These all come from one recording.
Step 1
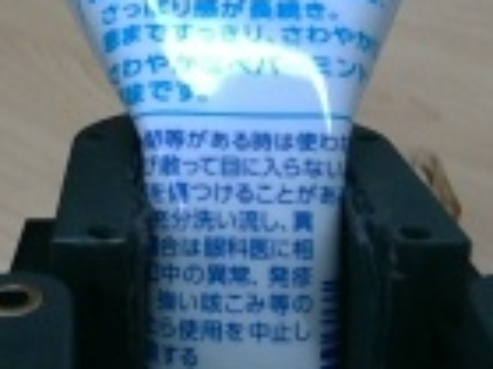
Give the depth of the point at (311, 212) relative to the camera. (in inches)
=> 3.6 in.
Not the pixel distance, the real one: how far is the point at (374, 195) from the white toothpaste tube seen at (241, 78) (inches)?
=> 0.8 in.
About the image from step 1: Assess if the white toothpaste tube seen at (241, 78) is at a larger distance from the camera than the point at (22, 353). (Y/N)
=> Y.
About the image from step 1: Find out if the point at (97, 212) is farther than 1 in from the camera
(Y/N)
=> Y.
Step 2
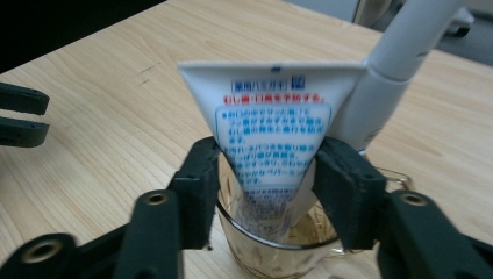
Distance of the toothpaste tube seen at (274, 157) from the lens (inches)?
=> 3.5 in.
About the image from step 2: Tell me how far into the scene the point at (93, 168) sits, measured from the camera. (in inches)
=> 9.4 in.
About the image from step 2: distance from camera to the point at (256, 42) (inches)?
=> 14.7 in.
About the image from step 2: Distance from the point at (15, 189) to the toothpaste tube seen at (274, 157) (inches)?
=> 10.3 in.
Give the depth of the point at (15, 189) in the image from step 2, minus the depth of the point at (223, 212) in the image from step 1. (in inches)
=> 5.4 in.
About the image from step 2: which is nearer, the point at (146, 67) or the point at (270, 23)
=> The point at (146, 67).
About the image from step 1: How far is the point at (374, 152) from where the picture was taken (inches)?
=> 3.9 in.
